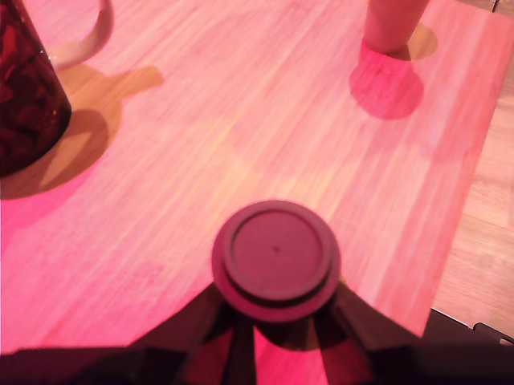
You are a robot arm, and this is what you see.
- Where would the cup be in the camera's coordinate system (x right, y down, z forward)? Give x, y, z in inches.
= (-3.5, -1.6, 5.4)
